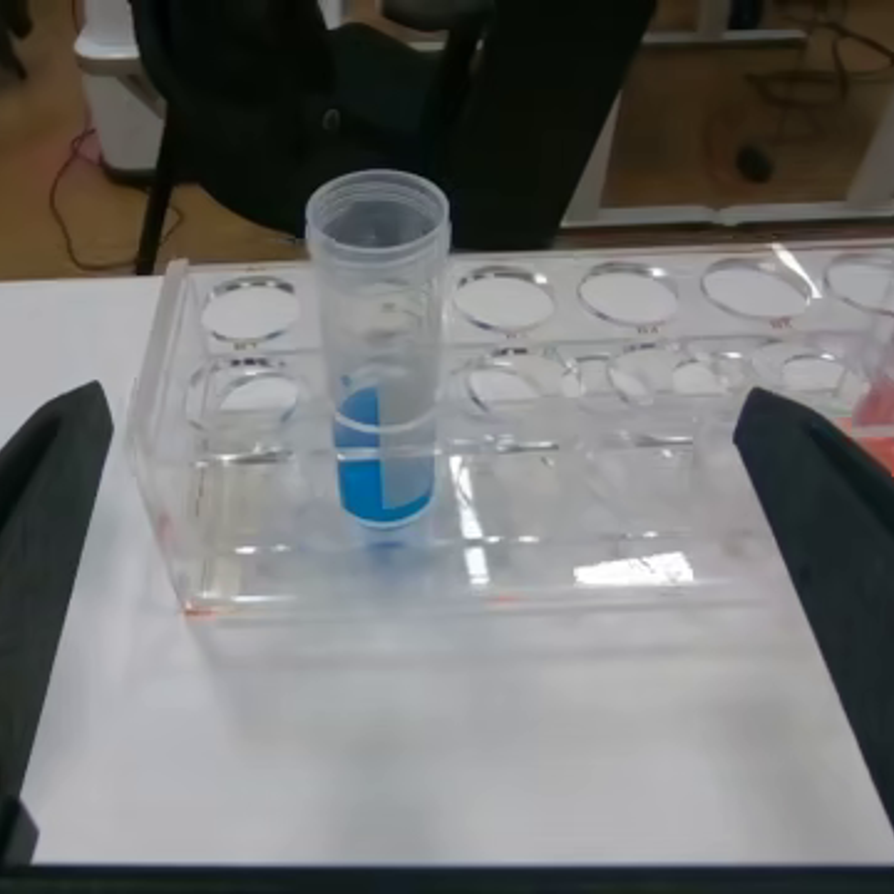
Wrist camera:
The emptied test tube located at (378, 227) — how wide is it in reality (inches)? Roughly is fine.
1
